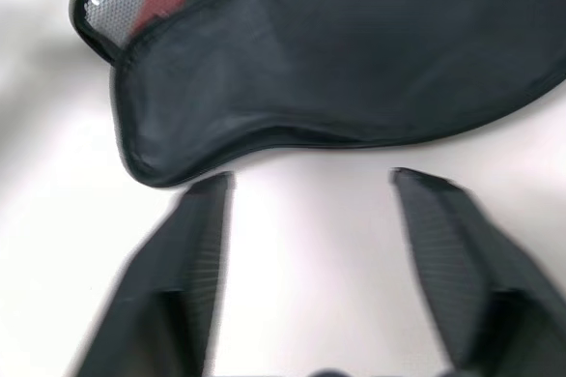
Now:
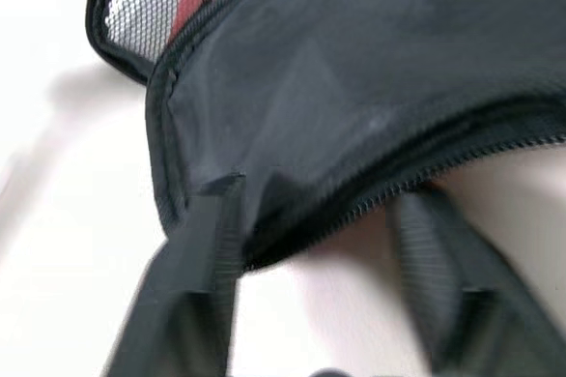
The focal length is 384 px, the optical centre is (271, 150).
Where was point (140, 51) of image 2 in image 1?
[109, 36]
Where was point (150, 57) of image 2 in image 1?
[116, 42]
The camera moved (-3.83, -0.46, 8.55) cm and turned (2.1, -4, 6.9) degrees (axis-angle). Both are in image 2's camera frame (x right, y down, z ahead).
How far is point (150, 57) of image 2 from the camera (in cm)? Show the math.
Same point in image 1: (116, 42)
Lens distortion: small
Corrected for the turn = (116, 42) rotated by (-2.1, 4, -6.9) degrees = (137, 77)
Disparity in y = 77 - 57 = 20 px
Pixels from centre = 77 - 150 = -73 px
Depth = (focal length * move down - pixels from centre * move ahead) / disparity = (384 * (-0.46) - (-73) * 8.55) / 20 = (-176.64 - (-624.15)) / 20 = 447.51 / 20 = 22.4 cm
